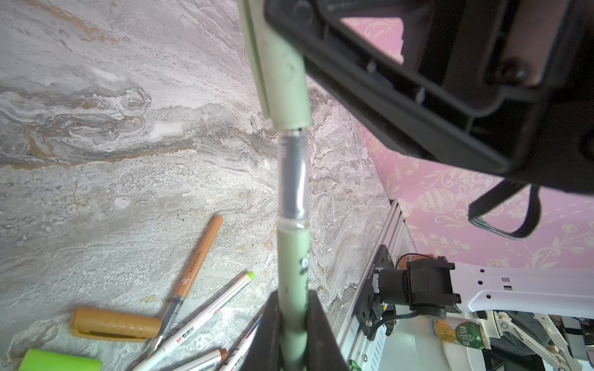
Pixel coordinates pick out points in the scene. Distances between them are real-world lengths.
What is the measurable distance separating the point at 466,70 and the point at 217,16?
1.195ft

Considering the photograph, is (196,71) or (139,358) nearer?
(139,358)

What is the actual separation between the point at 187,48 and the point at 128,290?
26.2 centimetres

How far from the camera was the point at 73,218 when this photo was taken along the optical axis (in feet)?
0.524

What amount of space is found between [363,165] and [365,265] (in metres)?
0.247

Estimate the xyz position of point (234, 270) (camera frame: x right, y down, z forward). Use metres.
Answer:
(-0.070, 0.096, 0.242)

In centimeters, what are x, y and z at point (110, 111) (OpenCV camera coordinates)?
(-17.0, -6.2, 19.3)

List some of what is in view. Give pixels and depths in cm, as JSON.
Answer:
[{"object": "pale green pen cap", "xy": [282, 80], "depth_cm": 6.0}]

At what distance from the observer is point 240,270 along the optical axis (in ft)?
0.808

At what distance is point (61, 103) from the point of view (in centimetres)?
17.0

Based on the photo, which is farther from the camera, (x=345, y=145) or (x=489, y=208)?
(x=345, y=145)

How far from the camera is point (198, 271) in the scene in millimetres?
206

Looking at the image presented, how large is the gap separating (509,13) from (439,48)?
0.072 feet

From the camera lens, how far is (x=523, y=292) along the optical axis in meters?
0.312

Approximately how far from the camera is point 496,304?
0.323 metres

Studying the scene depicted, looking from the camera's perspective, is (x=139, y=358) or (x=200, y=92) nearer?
(x=139, y=358)

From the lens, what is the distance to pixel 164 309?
188 mm

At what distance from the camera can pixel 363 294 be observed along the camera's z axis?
0.408 meters
